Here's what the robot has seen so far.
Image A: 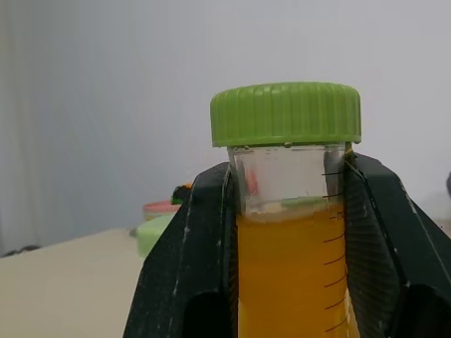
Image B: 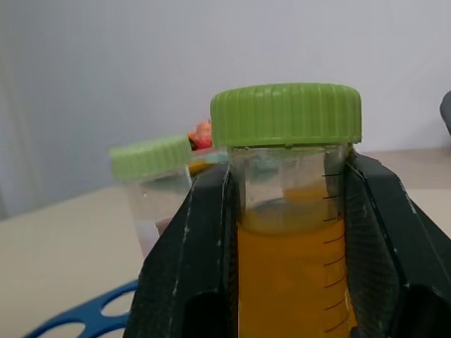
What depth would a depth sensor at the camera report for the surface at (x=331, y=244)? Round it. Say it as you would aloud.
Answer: Eight centimetres.
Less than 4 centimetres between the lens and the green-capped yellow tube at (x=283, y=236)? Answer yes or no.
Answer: No.
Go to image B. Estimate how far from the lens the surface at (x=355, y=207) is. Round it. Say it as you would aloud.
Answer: Eight centimetres.
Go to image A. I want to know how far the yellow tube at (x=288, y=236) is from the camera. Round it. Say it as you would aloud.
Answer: Eight centimetres.
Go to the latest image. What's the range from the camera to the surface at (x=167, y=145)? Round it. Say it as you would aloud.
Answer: Sixteen centimetres.
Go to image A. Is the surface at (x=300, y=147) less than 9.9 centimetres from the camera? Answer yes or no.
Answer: Yes.
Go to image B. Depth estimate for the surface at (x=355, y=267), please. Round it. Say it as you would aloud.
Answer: Eight centimetres.
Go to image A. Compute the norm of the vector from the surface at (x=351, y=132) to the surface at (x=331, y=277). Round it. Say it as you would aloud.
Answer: Three centimetres.
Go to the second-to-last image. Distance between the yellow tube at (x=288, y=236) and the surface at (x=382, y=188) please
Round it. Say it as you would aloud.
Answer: Two centimetres.
